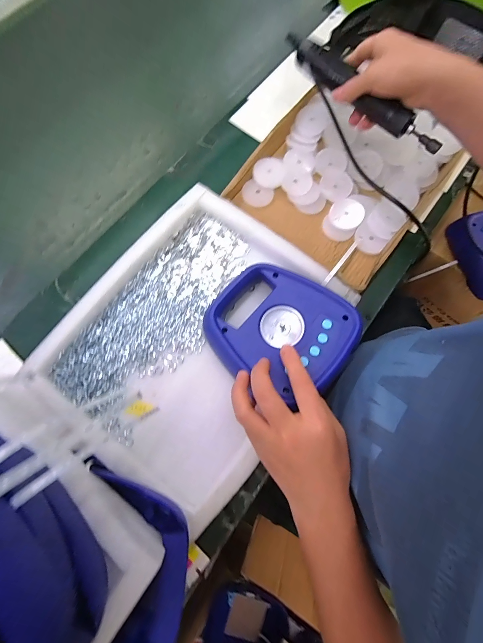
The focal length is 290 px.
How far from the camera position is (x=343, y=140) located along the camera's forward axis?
0.472m

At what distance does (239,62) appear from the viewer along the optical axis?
68.9 centimetres

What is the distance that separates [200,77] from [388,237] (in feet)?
2.104

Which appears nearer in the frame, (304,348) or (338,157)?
(304,348)

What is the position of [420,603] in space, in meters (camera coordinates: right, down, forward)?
(0.112, 0.177, 0.181)

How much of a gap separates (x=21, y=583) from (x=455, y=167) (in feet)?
2.136

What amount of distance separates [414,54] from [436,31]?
23.5 cm

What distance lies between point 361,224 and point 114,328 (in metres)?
0.390

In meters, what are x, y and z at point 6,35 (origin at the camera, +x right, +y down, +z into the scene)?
(-0.467, -0.568, 0.575)

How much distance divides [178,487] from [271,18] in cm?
92.0

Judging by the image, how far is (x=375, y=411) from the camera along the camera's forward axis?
0.952ft

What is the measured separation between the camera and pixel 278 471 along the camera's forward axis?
287 mm

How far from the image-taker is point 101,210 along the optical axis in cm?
47.0

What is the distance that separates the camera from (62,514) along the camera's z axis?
0.742 ft

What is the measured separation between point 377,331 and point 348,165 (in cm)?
29.7

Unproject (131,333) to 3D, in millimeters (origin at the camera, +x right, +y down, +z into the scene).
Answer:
(-147, 15, 387)

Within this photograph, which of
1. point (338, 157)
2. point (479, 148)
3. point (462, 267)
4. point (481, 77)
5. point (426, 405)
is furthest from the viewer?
point (462, 267)

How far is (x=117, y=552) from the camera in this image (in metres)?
0.246

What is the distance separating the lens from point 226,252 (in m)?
0.422

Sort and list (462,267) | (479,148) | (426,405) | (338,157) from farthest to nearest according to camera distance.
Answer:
(462,267) → (338,157) → (479,148) → (426,405)

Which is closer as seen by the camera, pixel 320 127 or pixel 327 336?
pixel 327 336

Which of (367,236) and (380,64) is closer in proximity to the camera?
(380,64)

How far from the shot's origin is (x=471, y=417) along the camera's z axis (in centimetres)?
21.9
